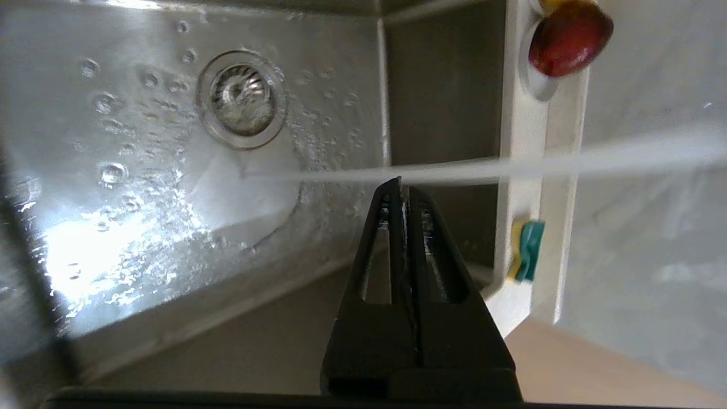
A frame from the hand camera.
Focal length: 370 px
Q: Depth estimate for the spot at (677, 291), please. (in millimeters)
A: From where the picture was taken, the spot at (677, 291) is about 487 millimeters away.
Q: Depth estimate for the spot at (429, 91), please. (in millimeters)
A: From where the picture was taken, the spot at (429, 91) is about 551 millimeters away.
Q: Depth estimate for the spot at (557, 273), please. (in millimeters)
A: From where the picture was taken, the spot at (557, 273) is about 599 millimeters away.
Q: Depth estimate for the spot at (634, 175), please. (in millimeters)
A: From where the picture was taken, the spot at (634, 175) is about 493 millimeters away.
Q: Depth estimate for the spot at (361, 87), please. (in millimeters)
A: From where the picture was taken, the spot at (361, 87) is about 601 millimeters away.
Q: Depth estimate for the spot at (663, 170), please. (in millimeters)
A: From where the picture was taken, the spot at (663, 170) is about 470 millimeters away.
